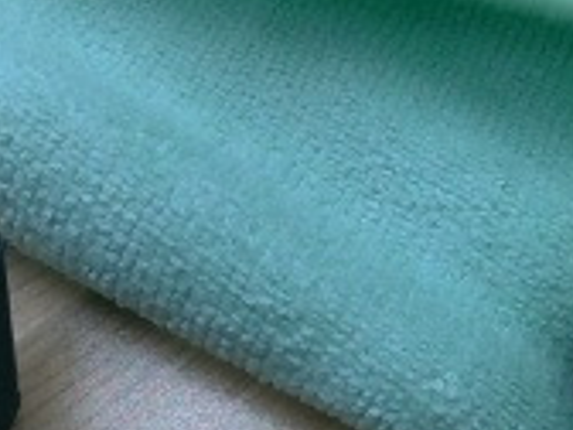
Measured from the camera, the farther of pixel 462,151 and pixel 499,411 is pixel 462,151.
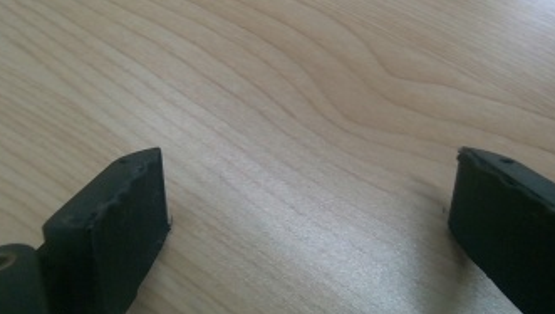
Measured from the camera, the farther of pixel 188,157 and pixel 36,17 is pixel 36,17.
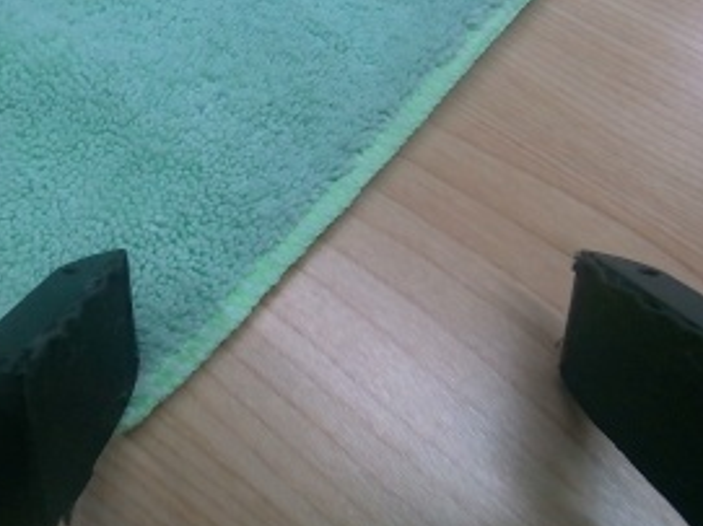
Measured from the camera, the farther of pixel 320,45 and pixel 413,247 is pixel 320,45.
